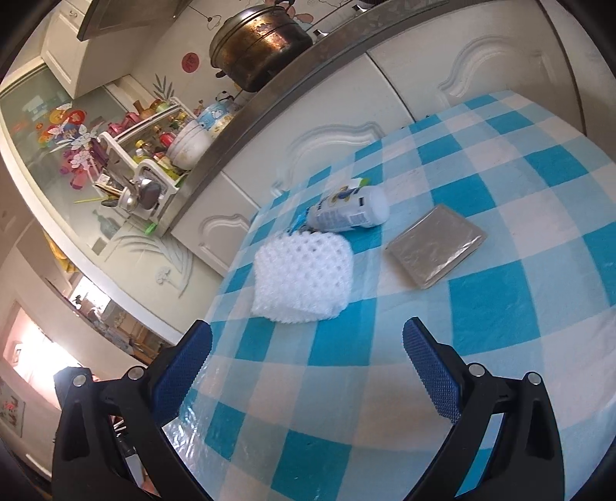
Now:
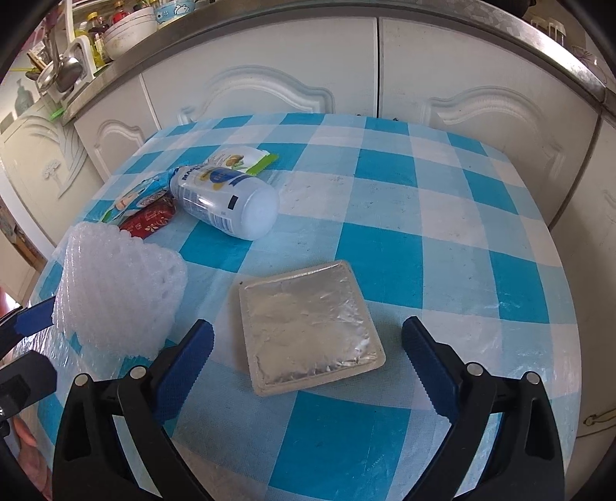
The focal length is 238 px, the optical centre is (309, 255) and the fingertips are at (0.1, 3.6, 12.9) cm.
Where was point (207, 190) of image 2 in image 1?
[340, 206]
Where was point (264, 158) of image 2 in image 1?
[361, 182]
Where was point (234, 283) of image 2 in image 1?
[382, 250]
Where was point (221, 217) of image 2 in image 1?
[358, 214]
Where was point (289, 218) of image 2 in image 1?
[397, 205]
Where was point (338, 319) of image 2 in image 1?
[451, 229]
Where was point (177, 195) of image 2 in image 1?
[317, 223]
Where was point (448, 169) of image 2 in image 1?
[476, 126]
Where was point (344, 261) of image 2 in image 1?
[440, 203]
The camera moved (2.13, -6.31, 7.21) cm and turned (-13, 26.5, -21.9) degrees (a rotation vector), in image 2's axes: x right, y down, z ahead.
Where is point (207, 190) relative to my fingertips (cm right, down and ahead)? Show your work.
In image 1: (340, 206)
Lens distortion: too large to triangulate
Depth ≈ 13.7 cm
Right of the camera ≈ -6.5 cm
Down from the camera ≈ -4.1 cm
Offset = (right, down, depth) − fingertips = (-6.5, -4.1, 13.7) − (0.1, 3.6, 12.9) = (-6.6, -7.7, 0.8) cm
Would the fingertips close on that exact spot? no
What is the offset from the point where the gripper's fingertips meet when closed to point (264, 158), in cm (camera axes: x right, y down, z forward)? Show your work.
In image 1: (361, 182)
Lens distortion: too large to triangulate
Depth ≈ 20.1 cm
Right of the camera ≈ -4.1 cm
Down from the camera ≈ -8.8 cm
Offset = (right, down, depth) − fingertips = (-4.1, -8.8, 20.1) − (0.1, 3.6, 12.9) = (-4.2, -12.4, 7.2) cm
Would the fingertips close on that exact spot? no
